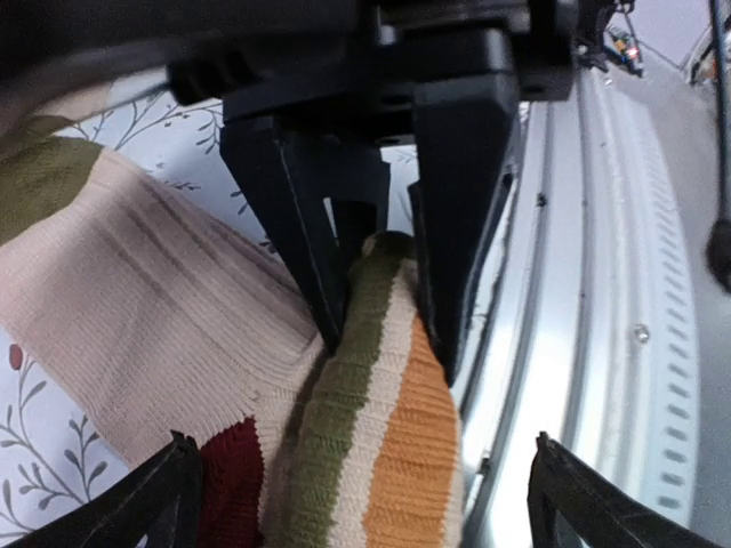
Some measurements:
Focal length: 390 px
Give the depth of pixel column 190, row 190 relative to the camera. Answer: The estimated depth of pixel column 190, row 190 from the camera is 15 centimetres.
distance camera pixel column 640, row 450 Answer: Pixel column 640, row 450 lies at roughly 12 centimetres from the camera.
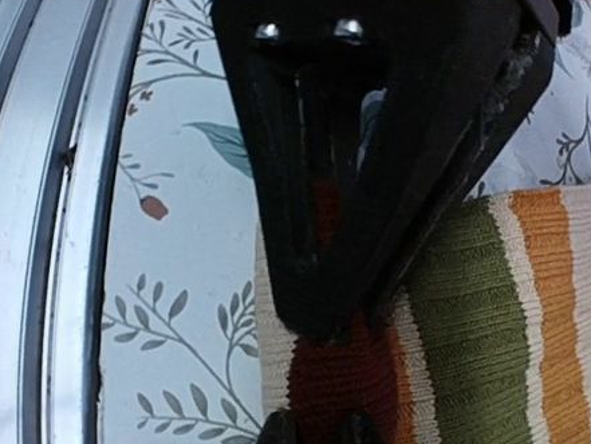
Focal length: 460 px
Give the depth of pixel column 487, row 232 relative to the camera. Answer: The estimated depth of pixel column 487, row 232 from the camera is 12 centimetres.
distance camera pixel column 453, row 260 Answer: Pixel column 453, row 260 lies at roughly 11 centimetres from the camera.
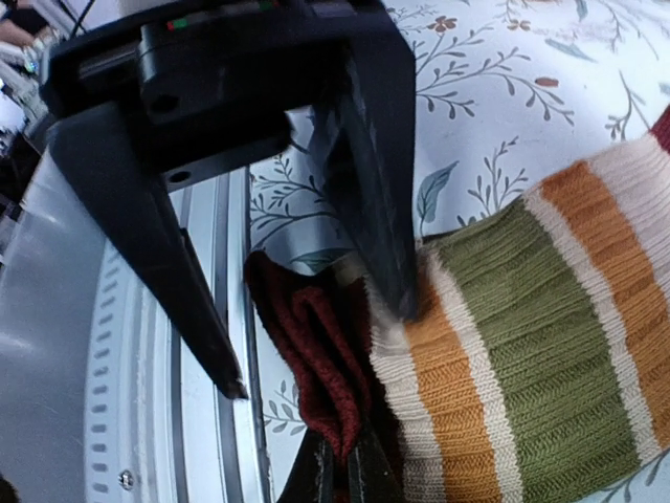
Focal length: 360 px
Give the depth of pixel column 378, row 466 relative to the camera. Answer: The estimated depth of pixel column 378, row 466 from the camera is 7 centimetres.
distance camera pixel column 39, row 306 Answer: Pixel column 39, row 306 lies at roughly 25 centimetres from the camera.
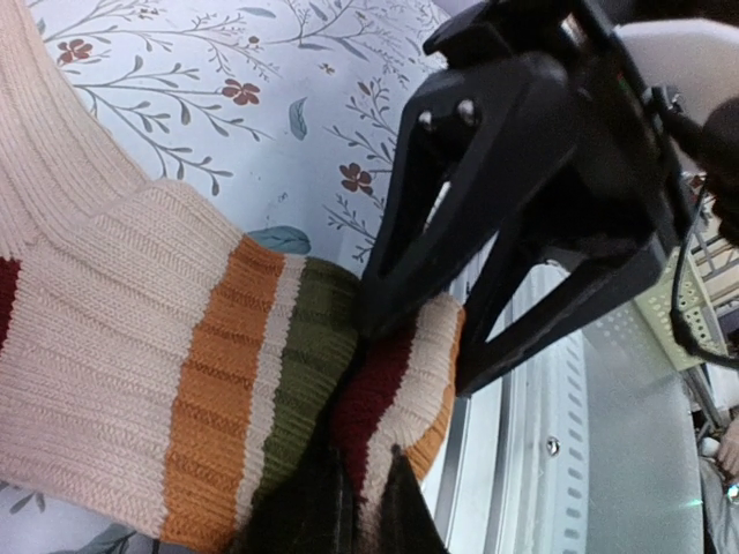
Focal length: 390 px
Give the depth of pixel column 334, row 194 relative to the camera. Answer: The estimated depth of pixel column 334, row 194 from the camera is 15 centimetres.
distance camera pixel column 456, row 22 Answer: Pixel column 456, row 22 lies at roughly 10 centimetres from the camera.
